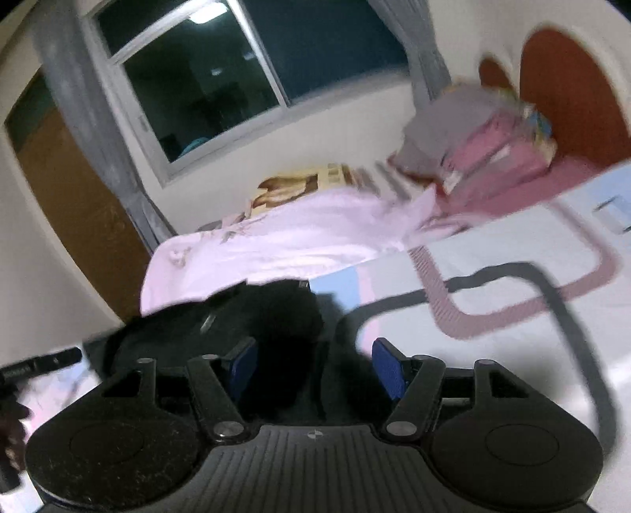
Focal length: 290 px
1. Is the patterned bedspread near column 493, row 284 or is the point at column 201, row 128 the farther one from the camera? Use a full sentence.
In terms of distance to the camera, between the patterned bedspread near column 493, row 284 and the point at column 201, row 128 the larger belongs to the point at column 201, row 128.
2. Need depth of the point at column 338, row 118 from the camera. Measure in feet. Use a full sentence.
The range from the camera to the point at column 338, row 118 is 4.5ft.
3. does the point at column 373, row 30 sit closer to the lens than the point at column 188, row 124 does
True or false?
True.
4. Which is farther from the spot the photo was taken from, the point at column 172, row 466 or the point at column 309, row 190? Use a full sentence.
Of the point at column 172, row 466 and the point at column 309, row 190, the one farther from the camera is the point at column 309, row 190.
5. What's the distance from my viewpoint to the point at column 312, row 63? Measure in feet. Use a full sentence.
The camera is separated from the point at column 312, row 63 by 4.1ft.
